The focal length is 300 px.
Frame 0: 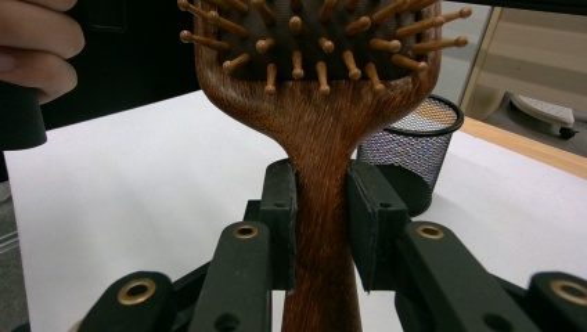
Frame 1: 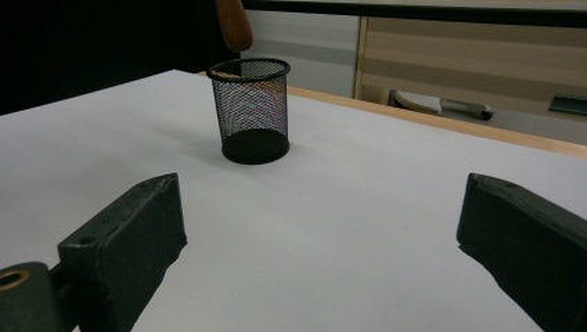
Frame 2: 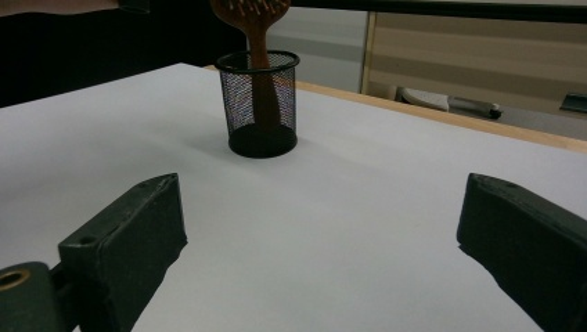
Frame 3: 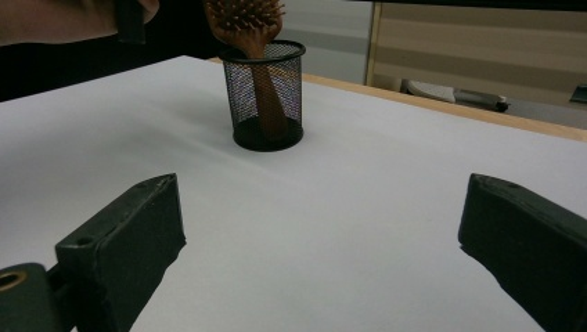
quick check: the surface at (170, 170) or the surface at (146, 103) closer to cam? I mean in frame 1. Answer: The surface at (170, 170)
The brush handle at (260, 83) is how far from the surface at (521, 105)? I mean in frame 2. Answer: 1348 millimetres
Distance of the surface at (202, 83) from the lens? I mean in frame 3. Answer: 521 millimetres
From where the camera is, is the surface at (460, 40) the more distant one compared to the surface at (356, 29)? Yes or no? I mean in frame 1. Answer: No
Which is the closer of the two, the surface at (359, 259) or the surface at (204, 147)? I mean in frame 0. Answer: The surface at (359, 259)
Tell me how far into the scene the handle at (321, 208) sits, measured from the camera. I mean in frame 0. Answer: 89 millimetres
